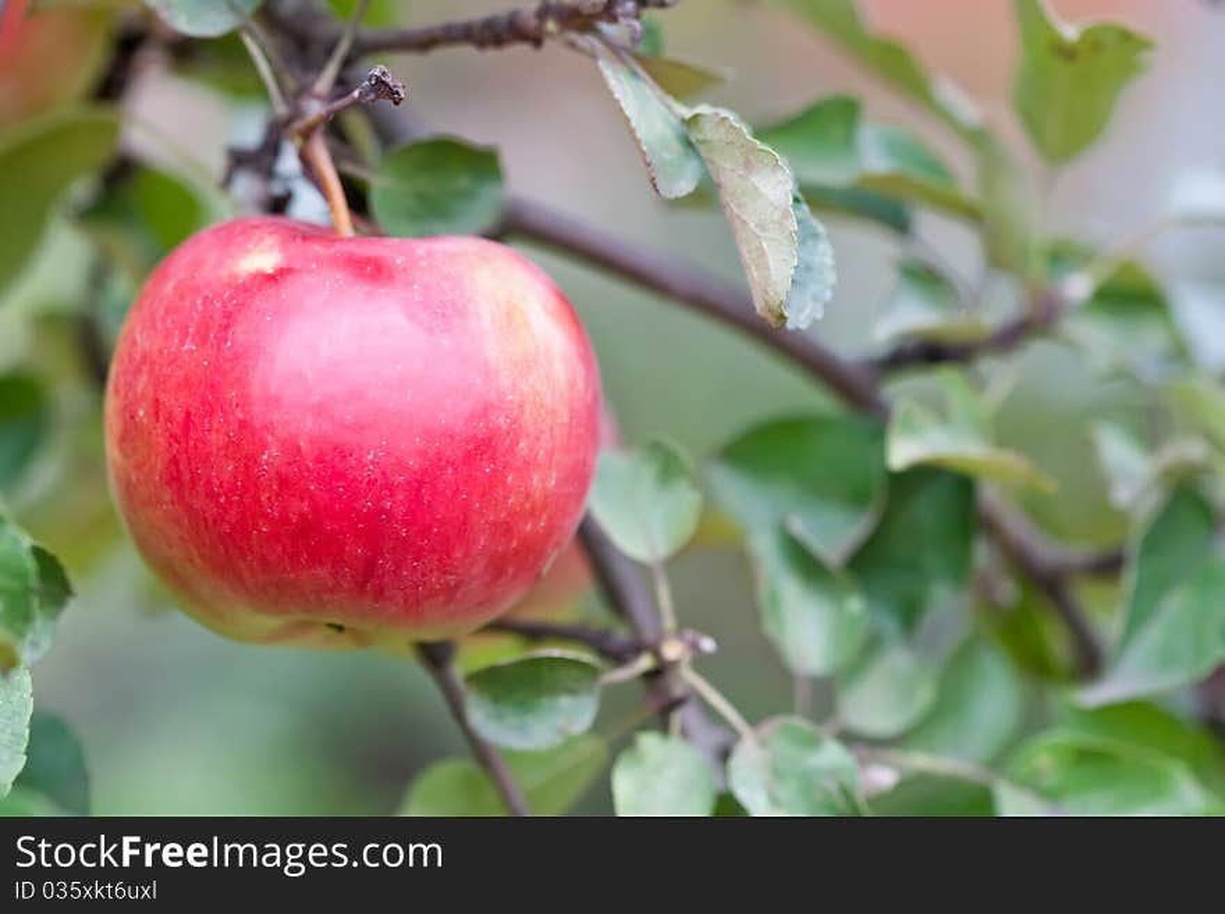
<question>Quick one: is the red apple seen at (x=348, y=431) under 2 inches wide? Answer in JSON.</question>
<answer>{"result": false}</answer>
